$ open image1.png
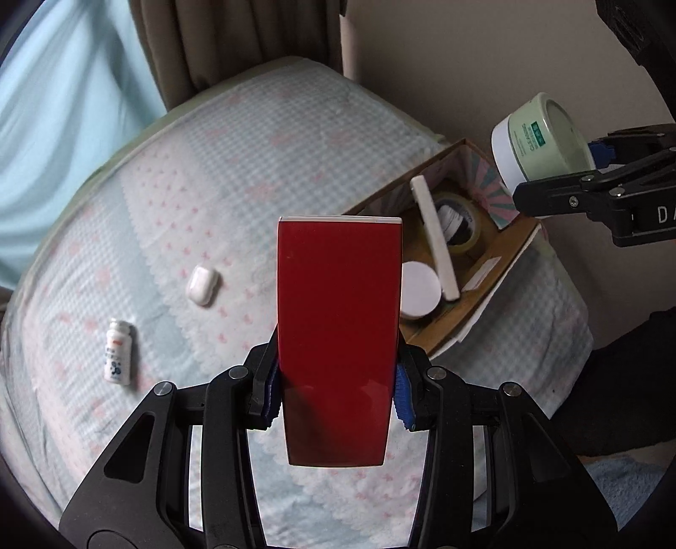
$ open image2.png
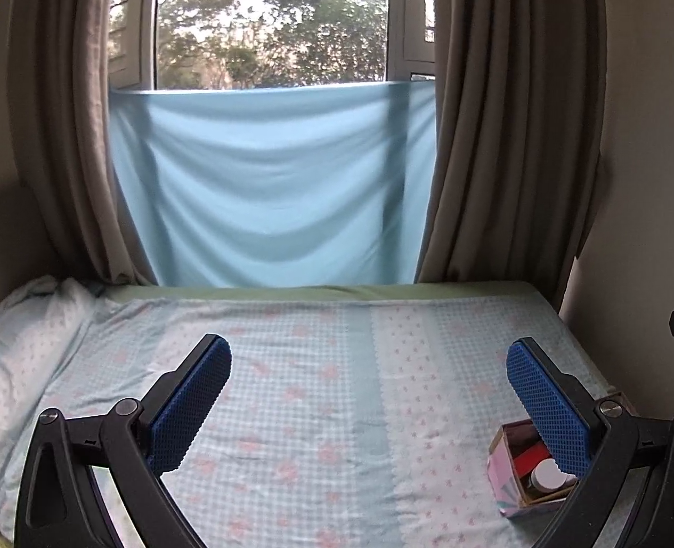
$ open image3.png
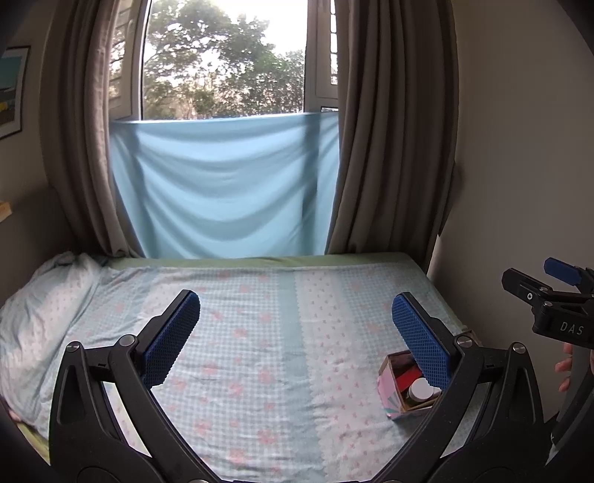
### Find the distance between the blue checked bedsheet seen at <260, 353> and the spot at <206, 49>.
roughly 131.0 centimetres

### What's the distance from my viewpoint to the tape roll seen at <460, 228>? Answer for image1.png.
It's about 33.9 centimetres away.

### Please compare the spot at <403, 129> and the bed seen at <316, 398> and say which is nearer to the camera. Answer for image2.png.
Closer: the bed seen at <316, 398>

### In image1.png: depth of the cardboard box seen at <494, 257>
About 30.8 centimetres.

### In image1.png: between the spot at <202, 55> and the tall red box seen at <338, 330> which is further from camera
The spot at <202, 55> lies farther out.

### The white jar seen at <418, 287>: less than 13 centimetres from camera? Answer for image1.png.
no

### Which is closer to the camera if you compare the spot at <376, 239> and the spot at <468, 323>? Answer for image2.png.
It looks like the spot at <468, 323> is nearer.

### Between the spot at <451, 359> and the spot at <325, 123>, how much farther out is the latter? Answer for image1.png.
That's about 14.9 centimetres.

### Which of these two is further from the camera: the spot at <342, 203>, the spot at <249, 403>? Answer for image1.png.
The spot at <342, 203> is farther.

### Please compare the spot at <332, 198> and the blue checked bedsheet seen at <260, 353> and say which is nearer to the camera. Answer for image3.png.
Pretty sure it's the blue checked bedsheet seen at <260, 353>.

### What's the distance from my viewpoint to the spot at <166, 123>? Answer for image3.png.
Depth: 91.2 centimetres.

